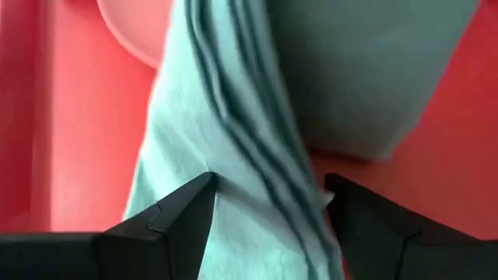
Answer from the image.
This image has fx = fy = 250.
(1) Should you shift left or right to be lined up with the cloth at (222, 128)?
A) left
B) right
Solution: A) left
